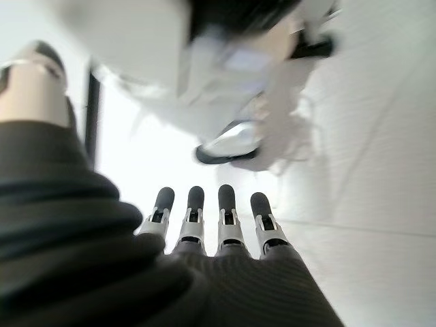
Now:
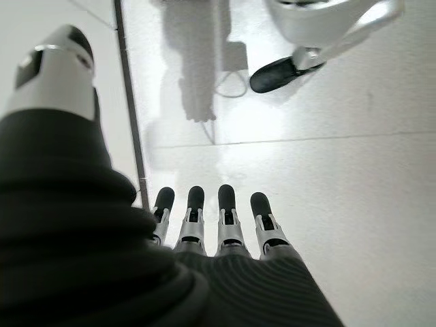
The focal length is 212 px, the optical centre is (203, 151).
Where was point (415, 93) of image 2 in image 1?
[350, 190]
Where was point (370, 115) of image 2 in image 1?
[306, 204]
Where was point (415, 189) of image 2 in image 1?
[361, 296]
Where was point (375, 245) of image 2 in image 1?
out of view
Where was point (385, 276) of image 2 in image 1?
out of view
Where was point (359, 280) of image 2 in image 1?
out of view
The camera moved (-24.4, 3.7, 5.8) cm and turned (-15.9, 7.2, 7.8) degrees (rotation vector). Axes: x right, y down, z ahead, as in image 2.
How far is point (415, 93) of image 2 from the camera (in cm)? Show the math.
In image 1: (350, 190)
Lens distortion: too large to triangulate
Depth by eye ≈ 58.6 cm
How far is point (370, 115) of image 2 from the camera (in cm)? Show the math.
In image 1: (306, 204)
Lens distortion: too large to triangulate
Depth by eye ≈ 60.7 cm
